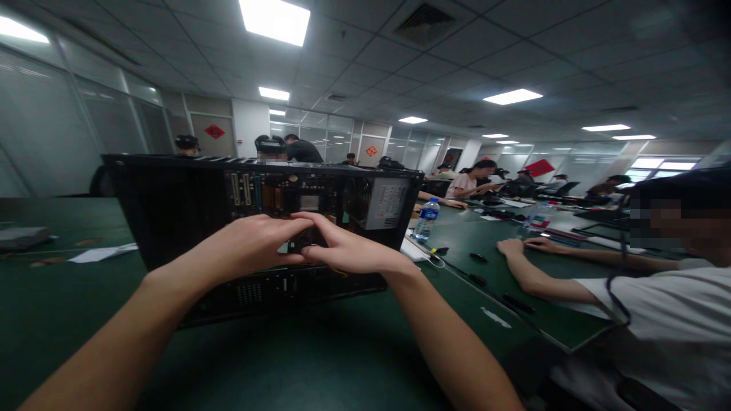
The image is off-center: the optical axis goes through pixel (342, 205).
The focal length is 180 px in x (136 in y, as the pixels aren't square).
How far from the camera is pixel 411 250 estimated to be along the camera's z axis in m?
0.591

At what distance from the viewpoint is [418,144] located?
7.299 m

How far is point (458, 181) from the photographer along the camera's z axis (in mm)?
2099

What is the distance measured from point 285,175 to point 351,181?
0.148 meters

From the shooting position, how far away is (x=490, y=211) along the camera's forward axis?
136.9 centimetres

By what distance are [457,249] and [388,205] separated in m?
0.589

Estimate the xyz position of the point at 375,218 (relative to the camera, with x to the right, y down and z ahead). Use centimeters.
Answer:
(6.3, 3.4, 34.3)

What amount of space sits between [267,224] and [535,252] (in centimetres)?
108.3

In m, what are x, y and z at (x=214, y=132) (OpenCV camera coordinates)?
(-3.530, -2.662, 4.890)

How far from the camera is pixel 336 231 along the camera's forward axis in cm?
22.9

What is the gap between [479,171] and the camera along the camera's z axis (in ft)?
6.509

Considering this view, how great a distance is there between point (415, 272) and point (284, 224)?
6.86 inches

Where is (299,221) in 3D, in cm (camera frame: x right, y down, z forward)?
(-5.5, 2.7, 22.7)

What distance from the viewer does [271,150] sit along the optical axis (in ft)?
3.363

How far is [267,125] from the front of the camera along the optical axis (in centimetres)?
487.3

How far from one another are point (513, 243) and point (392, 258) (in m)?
0.789

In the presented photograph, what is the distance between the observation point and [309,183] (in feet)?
1.354
